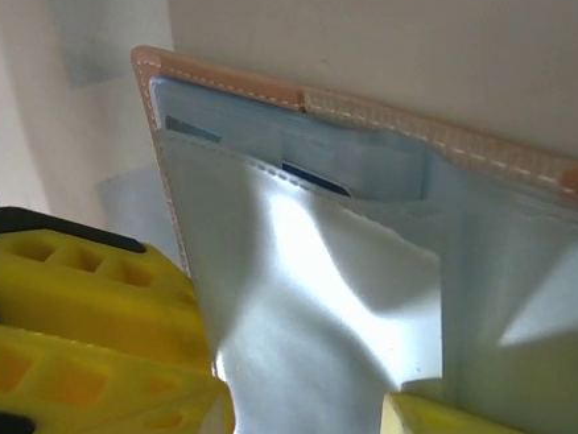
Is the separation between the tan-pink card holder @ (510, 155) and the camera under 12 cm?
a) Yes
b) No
a
